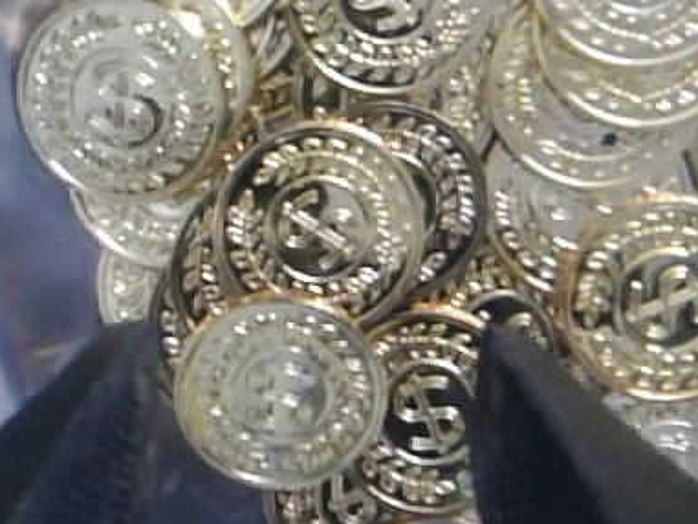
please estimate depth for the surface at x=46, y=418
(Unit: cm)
9.1 centimetres
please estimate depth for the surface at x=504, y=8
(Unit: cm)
14.4 centimetres
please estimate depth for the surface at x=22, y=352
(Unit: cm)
14.9 centimetres
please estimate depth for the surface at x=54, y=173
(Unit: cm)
14.3 centimetres
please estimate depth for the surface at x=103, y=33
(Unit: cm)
13.6 centimetres
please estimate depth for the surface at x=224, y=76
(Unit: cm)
13.8 centimetres
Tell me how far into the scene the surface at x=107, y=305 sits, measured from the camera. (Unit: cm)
15.2 centimetres
